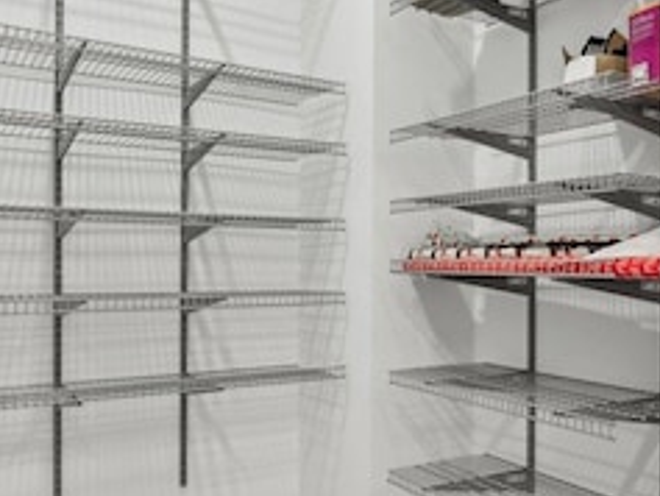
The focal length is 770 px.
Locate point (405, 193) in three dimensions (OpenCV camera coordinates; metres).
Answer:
(0.25, -0.17, 2.44)

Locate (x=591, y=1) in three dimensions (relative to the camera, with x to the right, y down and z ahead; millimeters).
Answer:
(733, -685, 2064)

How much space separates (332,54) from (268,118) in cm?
32

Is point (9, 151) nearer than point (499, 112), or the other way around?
point (499, 112)

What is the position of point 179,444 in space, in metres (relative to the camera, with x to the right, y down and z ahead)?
(-0.47, 0.63, 2.59)

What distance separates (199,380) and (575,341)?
1.09 m

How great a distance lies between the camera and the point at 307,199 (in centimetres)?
272

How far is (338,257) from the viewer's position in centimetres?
256

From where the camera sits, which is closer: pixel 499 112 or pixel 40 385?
pixel 499 112

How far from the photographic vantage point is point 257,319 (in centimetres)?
270

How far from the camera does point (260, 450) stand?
2728 millimetres

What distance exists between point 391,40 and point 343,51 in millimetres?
188

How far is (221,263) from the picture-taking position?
2.64 meters

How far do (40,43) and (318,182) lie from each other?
945 millimetres

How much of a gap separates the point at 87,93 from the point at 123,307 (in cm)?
67

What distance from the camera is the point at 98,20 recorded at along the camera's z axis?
248cm

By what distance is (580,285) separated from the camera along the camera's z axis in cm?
208

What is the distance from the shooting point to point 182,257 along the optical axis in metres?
2.55

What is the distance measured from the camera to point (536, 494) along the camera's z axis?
2.14 meters

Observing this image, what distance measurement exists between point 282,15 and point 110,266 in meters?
1.05
